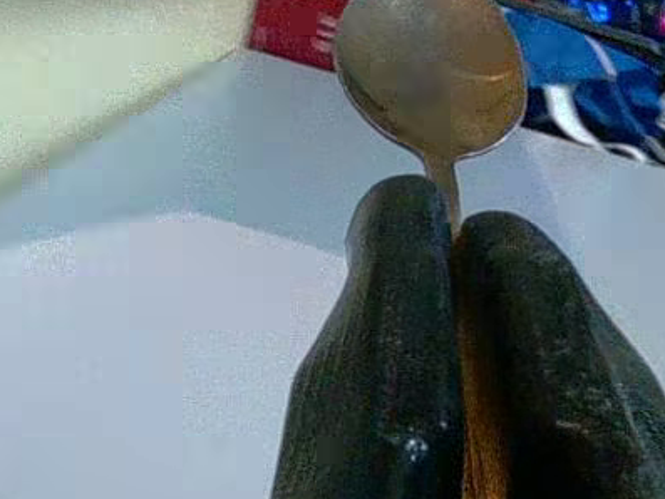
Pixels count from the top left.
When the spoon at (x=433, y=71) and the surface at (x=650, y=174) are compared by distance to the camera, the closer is the spoon at (x=433, y=71).
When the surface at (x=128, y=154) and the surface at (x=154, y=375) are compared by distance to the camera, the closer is the surface at (x=154, y=375).
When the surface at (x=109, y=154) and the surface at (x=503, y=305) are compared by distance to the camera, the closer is the surface at (x=503, y=305).
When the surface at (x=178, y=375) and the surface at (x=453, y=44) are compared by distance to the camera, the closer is the surface at (x=453, y=44).
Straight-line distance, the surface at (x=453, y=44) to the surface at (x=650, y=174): 68 cm.
